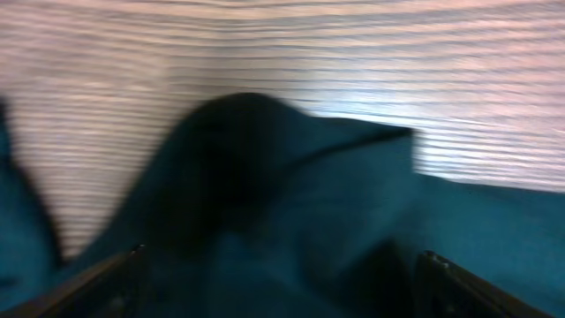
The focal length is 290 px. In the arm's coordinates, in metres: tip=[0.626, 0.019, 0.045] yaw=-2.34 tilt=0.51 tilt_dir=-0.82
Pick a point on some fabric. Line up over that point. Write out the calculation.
Fabric: at (281, 210)
Spot straight below the gripper: (278, 234)
Offset right in the image ~ 0.001 m
Offset up in the image ~ 0.012 m
Image right, in the arm's axes = (cos(yaw), sin(yaw)) = (cos(-2.34), sin(-2.34)) = (-0.696, -0.718)
Image up, in the arm's axes = (-sin(yaw), cos(yaw)) = (0.718, -0.696)
Move = offset right * image right + offset up * image up = 0.001 * (-0.696, -0.718) + 0.012 * (0.718, -0.696) = (0.008, -0.009) m
Goal = tip + move = (0.626, 0.019) + (0.008, -0.009) = (0.634, 0.010) m
Distance to move = sqrt(0.008**2 + (-0.009)**2) = 0.012 m
Lined up before the move (within 0.02 m)? 0.012 < 0.02, so yes
